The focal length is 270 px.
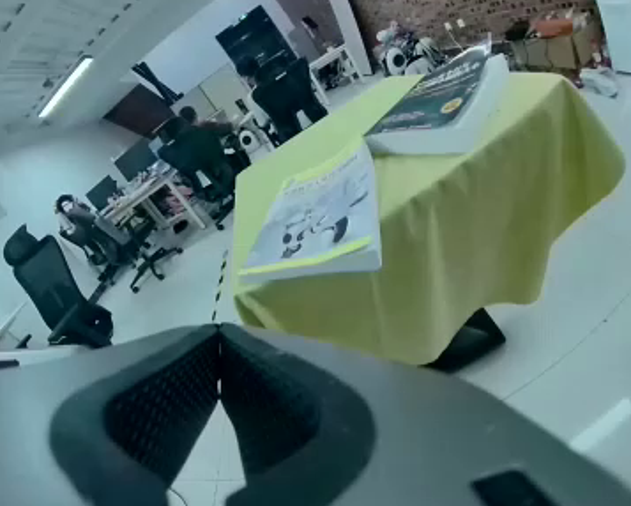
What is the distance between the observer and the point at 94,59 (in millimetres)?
2325

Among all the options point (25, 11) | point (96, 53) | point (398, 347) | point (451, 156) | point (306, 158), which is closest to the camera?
point (451, 156)

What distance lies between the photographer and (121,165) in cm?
280.0

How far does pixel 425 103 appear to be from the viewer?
16.00 inches

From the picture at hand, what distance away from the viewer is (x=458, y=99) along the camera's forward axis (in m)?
0.35

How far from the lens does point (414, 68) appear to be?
213.0 centimetres

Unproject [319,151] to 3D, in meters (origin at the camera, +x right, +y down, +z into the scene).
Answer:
(0.017, -0.241, 0.629)

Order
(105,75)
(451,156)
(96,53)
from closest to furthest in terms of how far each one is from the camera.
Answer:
(451,156)
(96,53)
(105,75)

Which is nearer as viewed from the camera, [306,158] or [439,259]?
[439,259]

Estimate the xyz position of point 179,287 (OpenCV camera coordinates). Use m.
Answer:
(-1.116, 0.329, 2.080)

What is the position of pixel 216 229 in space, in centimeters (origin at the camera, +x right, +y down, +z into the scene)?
(-99.0, -22.6, 259.7)

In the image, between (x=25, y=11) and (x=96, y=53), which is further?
(x=96, y=53)

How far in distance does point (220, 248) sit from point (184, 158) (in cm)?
86.6

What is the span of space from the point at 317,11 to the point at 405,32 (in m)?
3.08

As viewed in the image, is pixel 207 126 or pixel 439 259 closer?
pixel 439 259

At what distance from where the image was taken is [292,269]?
334 mm

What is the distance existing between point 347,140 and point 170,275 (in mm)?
2294

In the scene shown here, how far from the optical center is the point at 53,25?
4.184 feet

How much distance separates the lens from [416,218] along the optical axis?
14.18 inches

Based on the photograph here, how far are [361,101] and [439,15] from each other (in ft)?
10.89

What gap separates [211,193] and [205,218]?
66.0 centimetres

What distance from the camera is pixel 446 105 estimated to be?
0.36 meters

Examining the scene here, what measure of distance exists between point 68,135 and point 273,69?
13.828 ft
